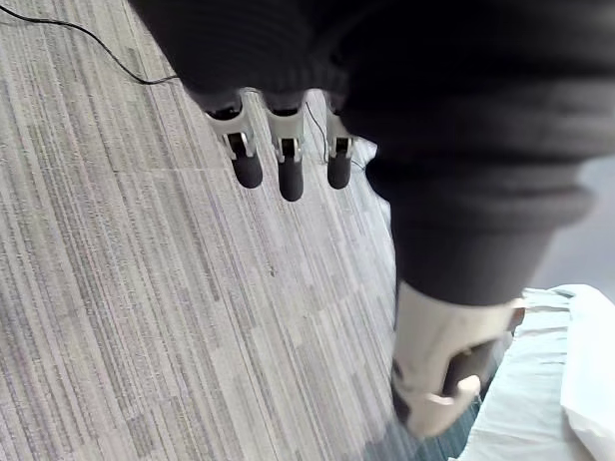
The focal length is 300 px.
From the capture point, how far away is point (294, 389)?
0.792 m

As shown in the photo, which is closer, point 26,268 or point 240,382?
point 26,268

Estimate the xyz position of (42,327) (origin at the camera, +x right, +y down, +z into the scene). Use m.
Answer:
(-0.418, 0.154, 0.491)

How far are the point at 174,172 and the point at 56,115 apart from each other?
0.738 feet

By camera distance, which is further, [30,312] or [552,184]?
[30,312]

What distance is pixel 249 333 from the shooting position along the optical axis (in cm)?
74.8

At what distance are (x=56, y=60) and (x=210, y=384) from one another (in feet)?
2.338

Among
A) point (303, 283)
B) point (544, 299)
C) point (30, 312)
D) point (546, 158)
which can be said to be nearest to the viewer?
point (546, 158)

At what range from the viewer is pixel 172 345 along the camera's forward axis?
615 millimetres

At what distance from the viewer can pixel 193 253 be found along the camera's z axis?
70.9cm

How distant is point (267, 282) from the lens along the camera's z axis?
834mm

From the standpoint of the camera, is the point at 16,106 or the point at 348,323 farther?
the point at 348,323

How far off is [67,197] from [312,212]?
67.1 centimetres

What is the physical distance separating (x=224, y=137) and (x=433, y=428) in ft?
0.436

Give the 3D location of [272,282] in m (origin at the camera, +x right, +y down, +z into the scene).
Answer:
(-0.098, 0.149, 0.845)

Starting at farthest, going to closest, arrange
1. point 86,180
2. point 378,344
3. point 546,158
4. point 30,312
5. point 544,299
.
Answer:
point 544,299 > point 378,344 > point 86,180 > point 30,312 > point 546,158

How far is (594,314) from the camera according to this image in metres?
1.130

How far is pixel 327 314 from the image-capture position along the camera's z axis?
0.966 metres

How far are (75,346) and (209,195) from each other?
1.361 feet

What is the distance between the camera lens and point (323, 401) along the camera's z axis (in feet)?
2.788

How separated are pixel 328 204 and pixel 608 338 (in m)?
1.088

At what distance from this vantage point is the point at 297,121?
0.129 meters

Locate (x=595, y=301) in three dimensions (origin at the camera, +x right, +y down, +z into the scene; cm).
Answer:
(122.8, 30.4, 122.5)
